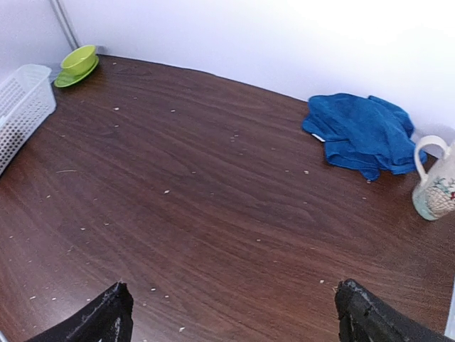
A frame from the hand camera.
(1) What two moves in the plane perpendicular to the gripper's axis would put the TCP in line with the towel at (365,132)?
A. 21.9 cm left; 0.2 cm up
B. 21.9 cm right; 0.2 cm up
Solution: B
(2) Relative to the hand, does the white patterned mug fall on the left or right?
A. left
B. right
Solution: B
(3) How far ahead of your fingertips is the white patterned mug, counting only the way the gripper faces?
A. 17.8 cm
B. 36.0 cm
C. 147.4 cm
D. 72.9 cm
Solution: A
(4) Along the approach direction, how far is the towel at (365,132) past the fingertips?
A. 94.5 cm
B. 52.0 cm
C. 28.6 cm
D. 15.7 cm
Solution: C
